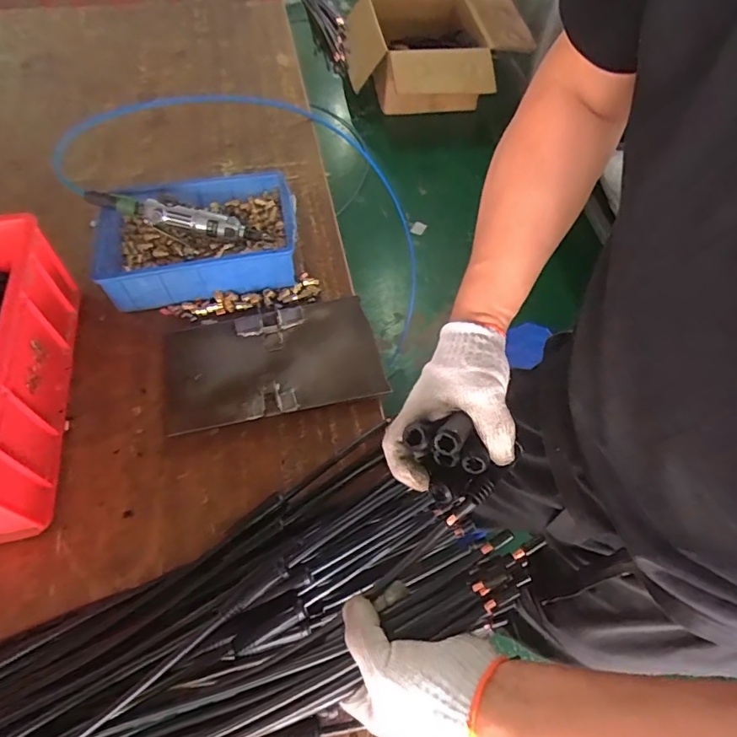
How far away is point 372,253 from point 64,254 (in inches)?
53.16

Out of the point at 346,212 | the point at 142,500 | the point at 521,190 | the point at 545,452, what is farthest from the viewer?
the point at 346,212

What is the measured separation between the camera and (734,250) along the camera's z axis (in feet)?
0.73

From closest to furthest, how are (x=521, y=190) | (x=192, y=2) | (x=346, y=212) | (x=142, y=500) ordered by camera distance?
1. (x=521, y=190)
2. (x=142, y=500)
3. (x=192, y=2)
4. (x=346, y=212)

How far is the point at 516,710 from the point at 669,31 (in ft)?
1.29

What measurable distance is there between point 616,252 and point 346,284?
52.8 cm

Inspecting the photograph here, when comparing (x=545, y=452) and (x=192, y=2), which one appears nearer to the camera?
(x=545, y=452)

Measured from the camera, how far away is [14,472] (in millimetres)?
554

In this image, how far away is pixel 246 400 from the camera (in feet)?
2.16

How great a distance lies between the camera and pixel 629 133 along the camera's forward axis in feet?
0.93

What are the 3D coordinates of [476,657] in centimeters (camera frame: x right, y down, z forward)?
(7.6, 20.5, 34.1)

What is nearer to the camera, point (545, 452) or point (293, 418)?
point (545, 452)

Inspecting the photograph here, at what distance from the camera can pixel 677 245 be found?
9.91 inches

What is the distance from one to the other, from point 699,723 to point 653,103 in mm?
343

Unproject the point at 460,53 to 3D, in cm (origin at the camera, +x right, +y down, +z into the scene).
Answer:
(44.2, -150.9, 230.6)

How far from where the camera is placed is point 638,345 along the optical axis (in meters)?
0.28

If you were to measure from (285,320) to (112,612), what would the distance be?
0.42 metres

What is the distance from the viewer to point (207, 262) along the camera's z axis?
69.6 centimetres

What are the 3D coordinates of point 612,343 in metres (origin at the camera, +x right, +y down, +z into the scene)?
(0.156, -0.016, 0.307)

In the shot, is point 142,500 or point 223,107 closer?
point 142,500

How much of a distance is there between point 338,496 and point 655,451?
14.31 inches

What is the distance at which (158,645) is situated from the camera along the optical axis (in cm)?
46.4

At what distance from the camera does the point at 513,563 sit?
38.1cm
